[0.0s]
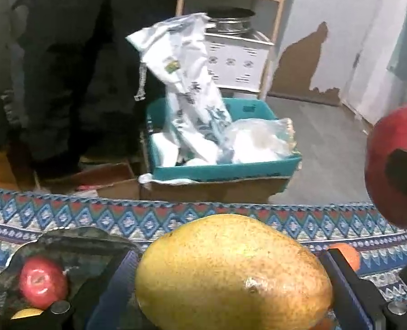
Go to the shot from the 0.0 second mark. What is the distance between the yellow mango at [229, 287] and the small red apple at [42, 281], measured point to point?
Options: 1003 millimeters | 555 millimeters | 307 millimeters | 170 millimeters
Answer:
307 millimeters
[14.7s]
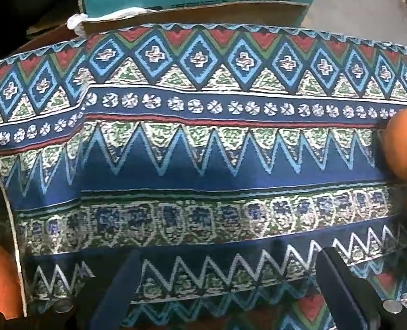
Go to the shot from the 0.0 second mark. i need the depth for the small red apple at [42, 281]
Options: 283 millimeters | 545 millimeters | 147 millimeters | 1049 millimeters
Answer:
283 millimeters
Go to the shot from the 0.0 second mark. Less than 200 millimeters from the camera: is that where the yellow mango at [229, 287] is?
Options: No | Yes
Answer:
Yes
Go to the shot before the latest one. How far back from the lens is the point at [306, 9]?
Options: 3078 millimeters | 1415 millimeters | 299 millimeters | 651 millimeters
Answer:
1415 millimeters
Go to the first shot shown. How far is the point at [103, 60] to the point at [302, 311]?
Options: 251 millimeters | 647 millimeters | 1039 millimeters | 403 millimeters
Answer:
647 millimeters
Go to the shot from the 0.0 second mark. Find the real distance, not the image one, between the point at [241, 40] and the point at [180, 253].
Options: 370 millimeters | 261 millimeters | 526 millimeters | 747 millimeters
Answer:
747 millimeters
